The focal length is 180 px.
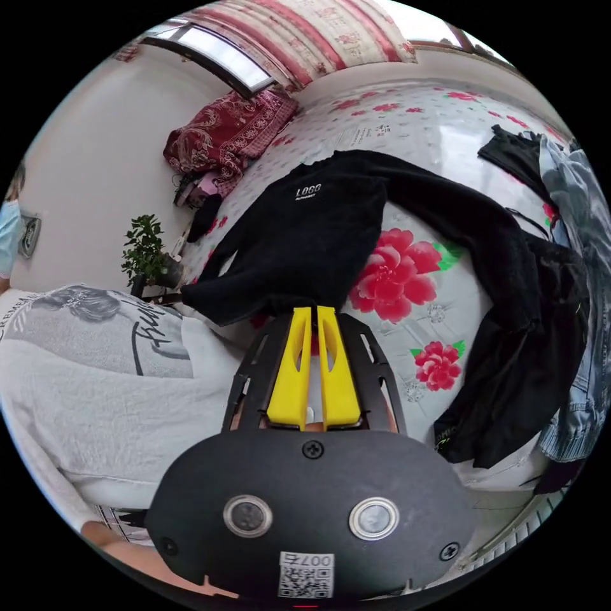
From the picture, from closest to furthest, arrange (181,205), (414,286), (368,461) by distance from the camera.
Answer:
1. (368,461)
2. (414,286)
3. (181,205)

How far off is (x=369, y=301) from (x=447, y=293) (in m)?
0.166

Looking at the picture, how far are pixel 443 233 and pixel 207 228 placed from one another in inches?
53.05

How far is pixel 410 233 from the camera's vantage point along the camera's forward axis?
0.358 metres

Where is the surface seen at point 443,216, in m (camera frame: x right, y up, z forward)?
(0.303, 0.210, 0.293)

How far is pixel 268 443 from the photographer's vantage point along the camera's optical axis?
0.153 ft

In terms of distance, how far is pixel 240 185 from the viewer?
1.075 m

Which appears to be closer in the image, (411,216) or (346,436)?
(346,436)

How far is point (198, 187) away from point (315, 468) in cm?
161.2

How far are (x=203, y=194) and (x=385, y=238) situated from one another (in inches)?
56.21

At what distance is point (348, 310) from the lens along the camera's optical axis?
1.284 feet

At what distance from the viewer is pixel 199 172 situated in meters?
0.994

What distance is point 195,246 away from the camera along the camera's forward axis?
1.162 m

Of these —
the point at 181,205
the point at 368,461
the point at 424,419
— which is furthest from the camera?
the point at 181,205

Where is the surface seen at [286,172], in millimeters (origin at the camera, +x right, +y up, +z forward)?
(-110, 726, 767)

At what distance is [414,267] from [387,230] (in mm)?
125

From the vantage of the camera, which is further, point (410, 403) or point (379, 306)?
point (379, 306)

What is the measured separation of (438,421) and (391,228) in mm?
429

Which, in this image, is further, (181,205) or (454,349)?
(181,205)

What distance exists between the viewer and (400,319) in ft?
1.074

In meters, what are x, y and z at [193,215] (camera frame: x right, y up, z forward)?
(-1.109, 0.935, 1.384)

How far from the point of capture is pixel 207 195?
1092mm

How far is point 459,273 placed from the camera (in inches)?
10.97
